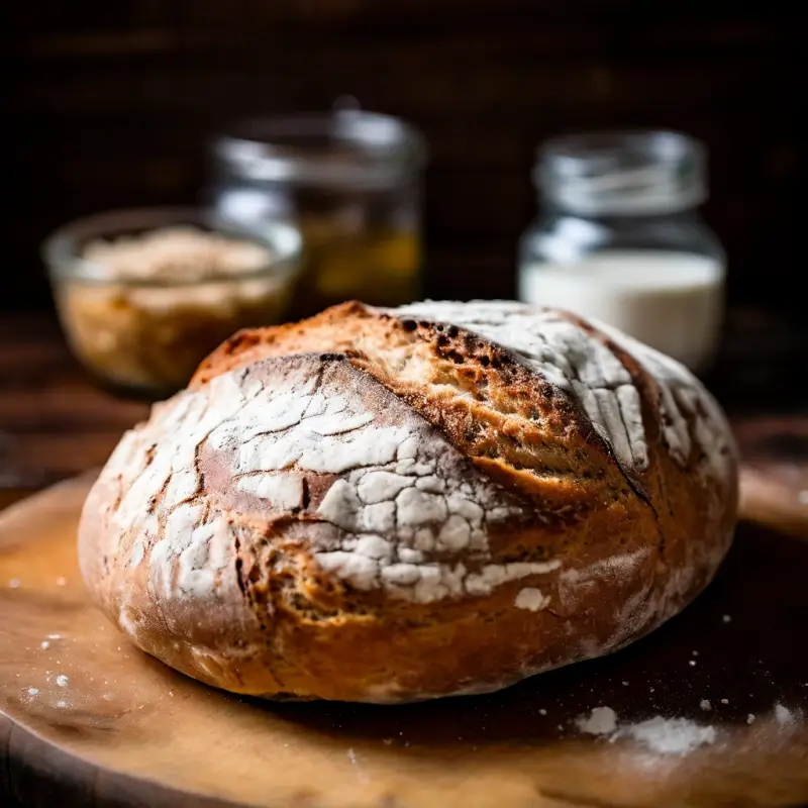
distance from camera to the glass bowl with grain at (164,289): 33 inches
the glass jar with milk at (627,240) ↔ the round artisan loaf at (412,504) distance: 13 inches
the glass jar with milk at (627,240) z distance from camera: 35 inches
